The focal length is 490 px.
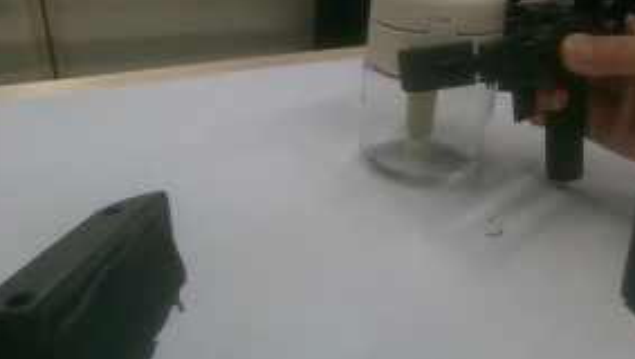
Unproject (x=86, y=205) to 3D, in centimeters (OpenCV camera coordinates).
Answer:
(-12.1, 1.4, 26.3)

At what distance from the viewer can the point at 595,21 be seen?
24.6 centimetres

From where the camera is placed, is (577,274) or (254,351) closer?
(254,351)

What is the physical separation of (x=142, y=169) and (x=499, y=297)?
214 millimetres

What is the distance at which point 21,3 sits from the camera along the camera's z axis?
128.1 cm

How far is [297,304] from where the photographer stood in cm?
21.1

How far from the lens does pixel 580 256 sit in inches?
10.07

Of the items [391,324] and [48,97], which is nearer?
[391,324]

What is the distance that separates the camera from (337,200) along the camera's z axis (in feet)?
0.94

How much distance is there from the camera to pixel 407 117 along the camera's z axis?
0.928 ft

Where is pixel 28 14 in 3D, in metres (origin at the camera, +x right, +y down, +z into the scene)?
(-0.744, -0.426, 1.303)

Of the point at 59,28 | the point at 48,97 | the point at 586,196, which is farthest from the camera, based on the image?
the point at 59,28

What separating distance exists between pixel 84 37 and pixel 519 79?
144.0cm

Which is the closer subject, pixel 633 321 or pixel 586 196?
pixel 633 321

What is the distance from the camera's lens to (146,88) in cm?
41.2

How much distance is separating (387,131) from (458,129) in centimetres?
4.3

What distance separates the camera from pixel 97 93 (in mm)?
395

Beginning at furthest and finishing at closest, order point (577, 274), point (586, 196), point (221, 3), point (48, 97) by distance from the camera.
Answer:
1. point (221, 3)
2. point (48, 97)
3. point (586, 196)
4. point (577, 274)

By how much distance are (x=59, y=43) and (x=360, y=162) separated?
1.33 m

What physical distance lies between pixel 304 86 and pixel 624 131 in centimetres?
26.7

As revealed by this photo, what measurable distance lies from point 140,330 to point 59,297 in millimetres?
19

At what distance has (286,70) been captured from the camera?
19.36 inches

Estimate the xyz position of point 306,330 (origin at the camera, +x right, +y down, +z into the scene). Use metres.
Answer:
(-0.004, 0.062, 0.198)
